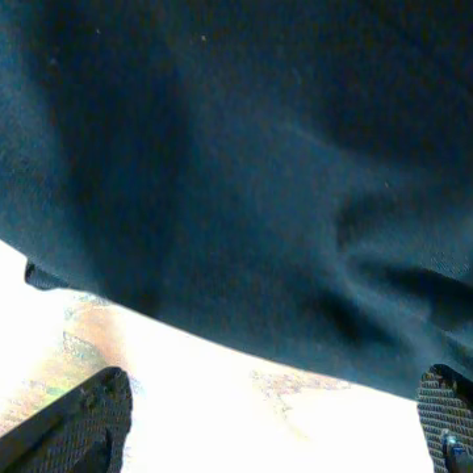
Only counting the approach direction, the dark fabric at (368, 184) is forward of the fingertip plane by 3.0 centimeters.
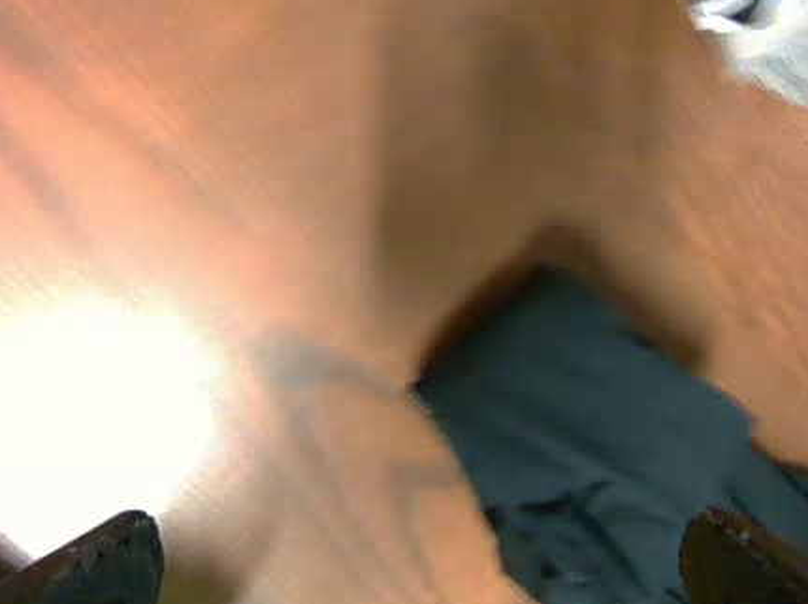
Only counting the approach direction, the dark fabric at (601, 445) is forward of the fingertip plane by 17.5 centimeters.
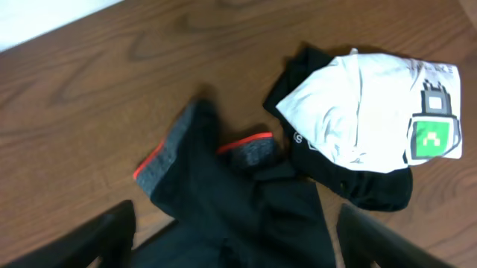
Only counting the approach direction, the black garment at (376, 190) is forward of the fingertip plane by 19.9 centimeters.
